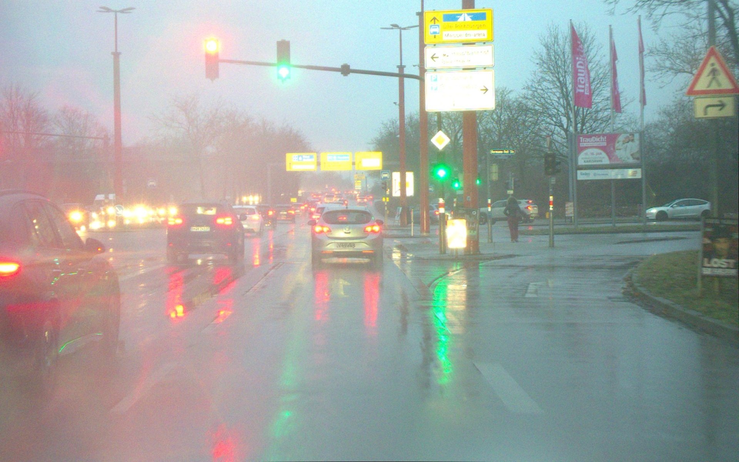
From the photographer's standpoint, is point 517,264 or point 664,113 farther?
point 517,264

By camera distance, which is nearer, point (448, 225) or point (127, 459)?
point (127, 459)

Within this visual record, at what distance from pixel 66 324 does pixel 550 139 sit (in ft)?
98.6

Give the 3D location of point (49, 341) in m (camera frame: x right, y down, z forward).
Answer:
(-2.13, 0.77, 8.85)

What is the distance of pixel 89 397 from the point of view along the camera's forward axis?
10.1 meters

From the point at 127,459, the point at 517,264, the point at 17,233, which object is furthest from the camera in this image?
the point at 517,264

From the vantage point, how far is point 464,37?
37.9 meters

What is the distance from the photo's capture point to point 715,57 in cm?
1949

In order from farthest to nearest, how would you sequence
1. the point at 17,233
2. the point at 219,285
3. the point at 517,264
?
the point at 517,264 → the point at 219,285 → the point at 17,233

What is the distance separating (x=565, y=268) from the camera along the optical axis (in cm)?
3773

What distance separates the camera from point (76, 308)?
8.64 m

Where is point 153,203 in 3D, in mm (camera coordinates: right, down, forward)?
(-11607, -1215, 71752)

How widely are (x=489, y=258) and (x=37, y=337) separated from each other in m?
27.9

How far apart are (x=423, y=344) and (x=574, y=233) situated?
17.7 ft

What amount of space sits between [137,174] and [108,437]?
209 ft

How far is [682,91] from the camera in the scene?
1965 centimetres

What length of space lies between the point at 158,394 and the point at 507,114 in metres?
28.1

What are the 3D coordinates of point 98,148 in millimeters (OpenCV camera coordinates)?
(-14496, -4176, 71196)

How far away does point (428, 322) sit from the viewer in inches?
1426

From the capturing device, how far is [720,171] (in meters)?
19.6

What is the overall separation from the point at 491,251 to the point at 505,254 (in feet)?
1.30

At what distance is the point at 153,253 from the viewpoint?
71865 millimetres
